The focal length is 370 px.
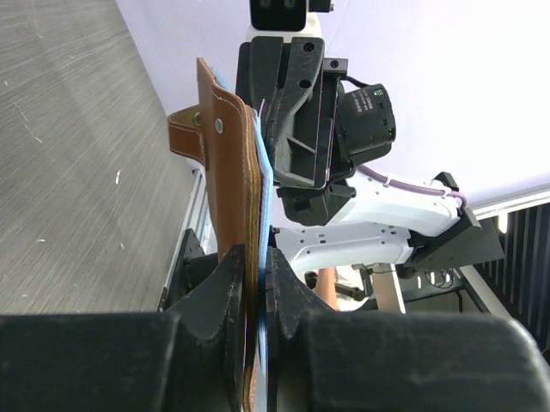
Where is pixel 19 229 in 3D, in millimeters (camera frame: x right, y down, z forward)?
(-197, 18, 275)

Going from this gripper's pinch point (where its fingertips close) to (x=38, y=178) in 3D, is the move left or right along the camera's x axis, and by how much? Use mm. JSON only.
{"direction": "left", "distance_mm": 196}

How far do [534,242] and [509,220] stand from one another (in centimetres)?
36.4

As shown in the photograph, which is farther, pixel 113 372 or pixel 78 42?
pixel 78 42

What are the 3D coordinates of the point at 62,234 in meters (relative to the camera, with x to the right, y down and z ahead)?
(-0.189, 0.026, 0.320)

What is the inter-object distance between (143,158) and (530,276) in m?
3.80

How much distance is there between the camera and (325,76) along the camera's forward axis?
0.27m

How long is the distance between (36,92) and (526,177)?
37.74 inches

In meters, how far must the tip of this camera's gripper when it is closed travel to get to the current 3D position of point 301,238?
0.38

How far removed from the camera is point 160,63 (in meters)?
0.67

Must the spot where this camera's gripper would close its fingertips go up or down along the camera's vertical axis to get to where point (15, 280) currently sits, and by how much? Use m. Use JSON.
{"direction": "down", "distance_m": 0.035}

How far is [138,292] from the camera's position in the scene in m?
0.42

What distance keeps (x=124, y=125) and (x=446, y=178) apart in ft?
1.47

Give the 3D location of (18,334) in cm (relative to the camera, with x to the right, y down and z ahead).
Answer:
(-2.3, 1.1, 3.2)

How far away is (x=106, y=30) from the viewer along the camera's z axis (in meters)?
0.53

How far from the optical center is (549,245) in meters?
3.06

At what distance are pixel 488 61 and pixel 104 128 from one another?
2.305 ft

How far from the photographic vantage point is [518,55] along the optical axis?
723 mm

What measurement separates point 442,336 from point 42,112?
0.40 meters

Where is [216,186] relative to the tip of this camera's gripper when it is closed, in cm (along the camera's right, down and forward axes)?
(-1.5, -2.7, 0.2)

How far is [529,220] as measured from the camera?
3247mm

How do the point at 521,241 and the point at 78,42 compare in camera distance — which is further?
the point at 521,241

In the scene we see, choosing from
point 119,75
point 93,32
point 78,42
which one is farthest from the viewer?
point 119,75

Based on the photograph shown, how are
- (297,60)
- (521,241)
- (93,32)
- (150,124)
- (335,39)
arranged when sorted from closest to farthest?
(297,60) → (93,32) → (150,124) → (335,39) → (521,241)

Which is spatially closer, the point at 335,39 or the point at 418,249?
the point at 418,249

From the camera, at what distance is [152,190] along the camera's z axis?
0.54 meters

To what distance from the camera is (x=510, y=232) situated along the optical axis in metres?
3.56
